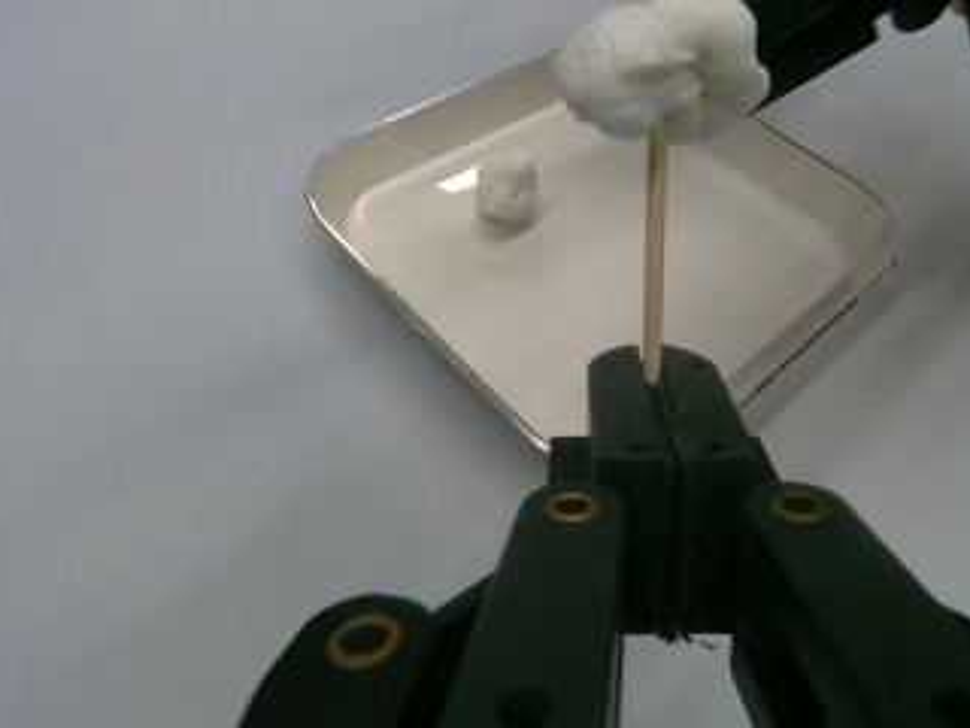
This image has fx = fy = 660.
Query: Is the white marshmallow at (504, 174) too wide to fit in a gripper that opens to 0.8 cm?
1) Yes
2) No
Result: 1
Query: Direction in the image for moving the shallow white tray at (519, 295) to the white marshmallow? Choose up or down.
1) up
2) down
Result: 1
